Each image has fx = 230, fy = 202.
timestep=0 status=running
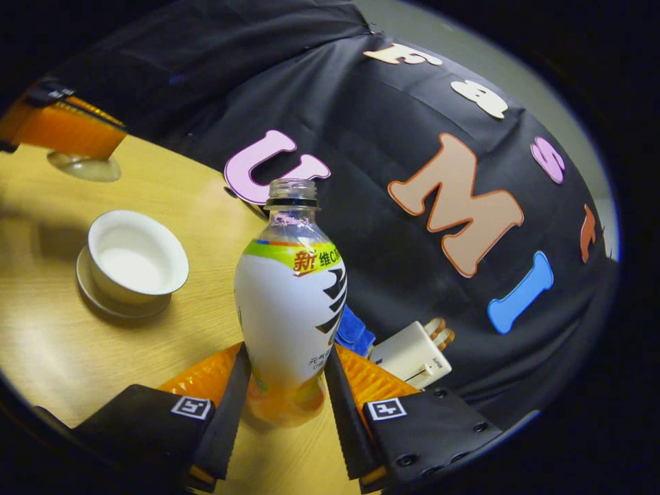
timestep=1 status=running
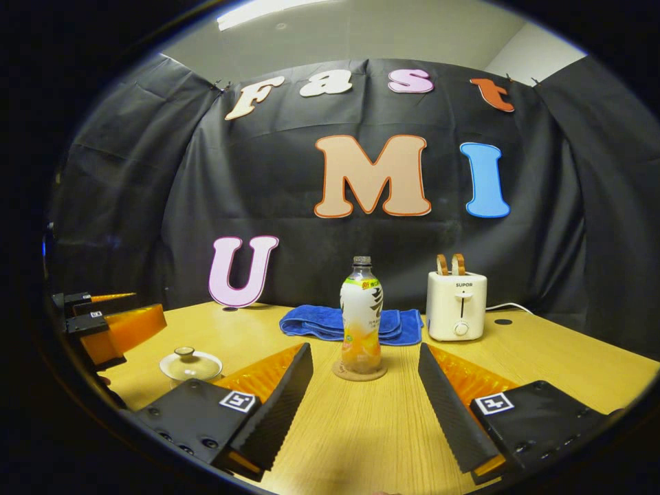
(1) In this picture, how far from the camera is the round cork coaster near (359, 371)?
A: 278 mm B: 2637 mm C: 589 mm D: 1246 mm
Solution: A
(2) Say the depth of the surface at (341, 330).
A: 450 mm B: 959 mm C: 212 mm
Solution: A
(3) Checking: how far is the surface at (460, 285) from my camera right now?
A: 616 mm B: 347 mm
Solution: B
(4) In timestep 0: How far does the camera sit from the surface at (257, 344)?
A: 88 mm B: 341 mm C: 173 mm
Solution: A
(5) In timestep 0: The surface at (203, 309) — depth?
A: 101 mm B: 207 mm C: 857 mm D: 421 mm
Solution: B
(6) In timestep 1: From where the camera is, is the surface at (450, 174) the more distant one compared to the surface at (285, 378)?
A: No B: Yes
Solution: B
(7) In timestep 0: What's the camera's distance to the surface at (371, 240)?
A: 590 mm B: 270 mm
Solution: A
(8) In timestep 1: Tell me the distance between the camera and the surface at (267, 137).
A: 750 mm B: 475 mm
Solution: A
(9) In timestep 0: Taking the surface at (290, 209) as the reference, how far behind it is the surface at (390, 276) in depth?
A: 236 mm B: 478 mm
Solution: B
